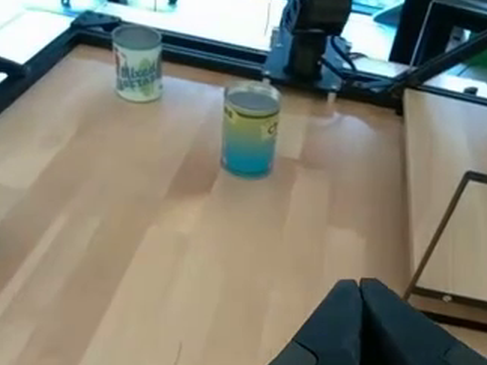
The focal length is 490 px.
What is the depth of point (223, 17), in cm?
280.1
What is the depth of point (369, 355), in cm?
8.7
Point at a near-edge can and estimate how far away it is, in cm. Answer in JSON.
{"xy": [251, 98], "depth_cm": 55.9}
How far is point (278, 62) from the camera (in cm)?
79.2
